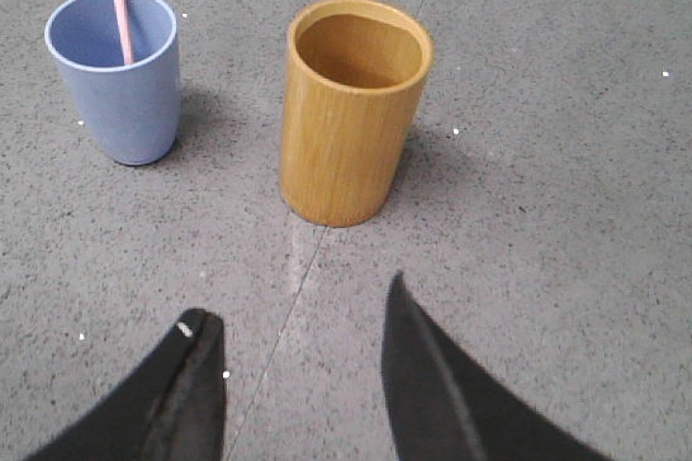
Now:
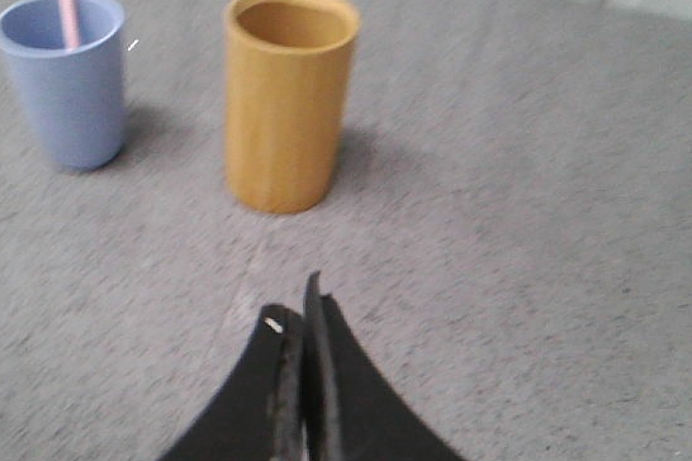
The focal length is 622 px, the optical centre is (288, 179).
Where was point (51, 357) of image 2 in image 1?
[110, 375]
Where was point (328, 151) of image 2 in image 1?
[392, 170]
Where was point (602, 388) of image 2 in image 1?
[655, 444]
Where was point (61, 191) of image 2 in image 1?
[116, 188]
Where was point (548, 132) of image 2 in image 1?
[624, 140]
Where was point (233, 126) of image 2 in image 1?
[295, 142]
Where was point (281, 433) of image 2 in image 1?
on the gripper
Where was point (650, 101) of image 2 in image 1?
out of view
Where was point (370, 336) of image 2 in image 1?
hidden
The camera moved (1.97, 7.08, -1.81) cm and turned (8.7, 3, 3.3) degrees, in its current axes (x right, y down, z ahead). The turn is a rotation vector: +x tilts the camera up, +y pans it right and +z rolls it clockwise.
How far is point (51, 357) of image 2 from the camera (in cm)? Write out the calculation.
Match in image 1: (110, 375)
Lens distortion: small
Corrected for the turn = (110, 375) rotated by (-8.7, -3, -3.3) degrees = (77, 501)
Shift in y = 501 − 357 = 144 px
Pixels from centre = 501 − 179 = 322 px
Depth = (focal length × move down − pixels from centre × move ahead) / shift = (622 × 7.08 − 322 × (-1.81)) / 144 = (4403.76 − (-582.82)) / 144 = 4986.58 / 144 = 34.6 cm
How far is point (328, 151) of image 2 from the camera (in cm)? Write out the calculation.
Match in image 1: (392, 170)
Lens distortion: small
Corrected for the turn = (392, 170) rotated by (-8.7, -3, -3.3) degrees = (362, 260)
Shift in y = 260 − 151 = 109 px
Pixels from centre = 260 − 179 = 81 px
Depth = (focal length × move down − pixels from centre × move ahead) / shift = (622 × 7.08 − 81 × (-1.81)) / 109 = (4403.76 − (-146.61)) / 109 = 4550.37 / 109 = 41.7 cm
